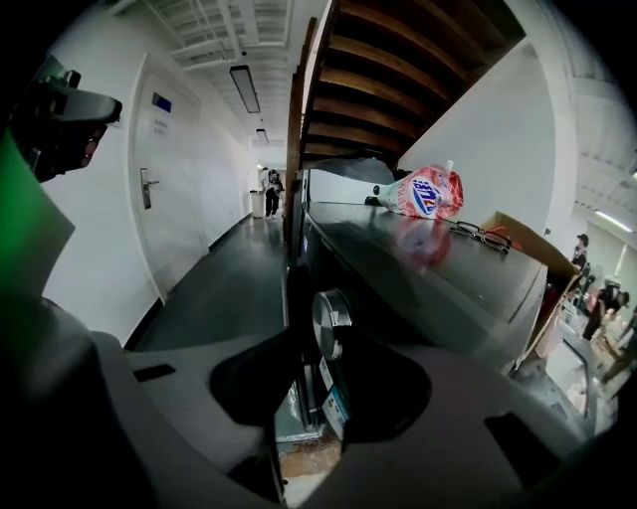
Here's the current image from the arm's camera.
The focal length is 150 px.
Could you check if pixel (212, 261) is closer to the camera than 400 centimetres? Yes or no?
Yes.
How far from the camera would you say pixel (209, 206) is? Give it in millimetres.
It's about 1952 millimetres away.
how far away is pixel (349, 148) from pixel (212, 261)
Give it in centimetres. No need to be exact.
~229 centimetres
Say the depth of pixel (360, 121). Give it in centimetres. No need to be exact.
About 118 centimetres.
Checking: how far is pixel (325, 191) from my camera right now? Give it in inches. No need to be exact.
That's 29 inches.
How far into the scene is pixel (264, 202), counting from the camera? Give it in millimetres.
4336 millimetres from the camera.
